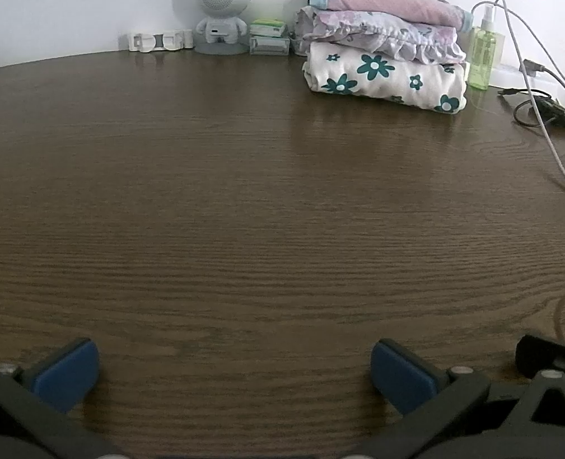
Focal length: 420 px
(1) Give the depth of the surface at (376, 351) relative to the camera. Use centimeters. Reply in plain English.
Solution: 15.2 cm or so.
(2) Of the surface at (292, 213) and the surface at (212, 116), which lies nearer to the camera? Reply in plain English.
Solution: The surface at (292, 213) is closer.
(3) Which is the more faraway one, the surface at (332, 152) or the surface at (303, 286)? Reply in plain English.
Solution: Looks like the surface at (332, 152).
